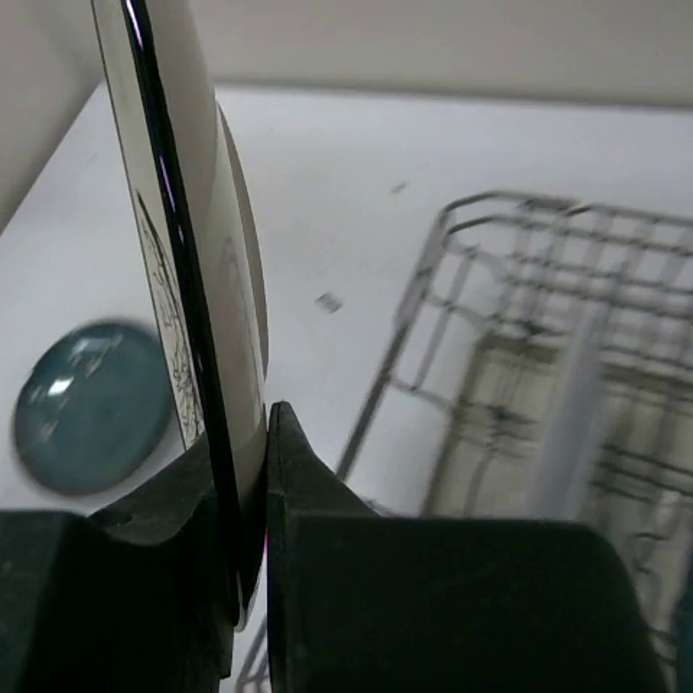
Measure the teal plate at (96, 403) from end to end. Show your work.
Physical size: about 20.4 cm
Edges: (43, 484), (145, 331)
Apparent size = sqrt((145 - 43)^2 + (484 - 331)^2) = 184 px
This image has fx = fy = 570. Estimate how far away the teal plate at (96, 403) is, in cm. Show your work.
Depth = focal length * physical size / apparent size = 570 * 20.4 / 184 = 63.2 cm
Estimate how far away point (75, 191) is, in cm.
85.1
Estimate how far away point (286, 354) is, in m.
0.621
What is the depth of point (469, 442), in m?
0.474
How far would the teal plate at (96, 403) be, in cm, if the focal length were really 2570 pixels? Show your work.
Depth = focal length * physical size / apparent size = 2570 * 20.4 / 184 = 284.9 cm
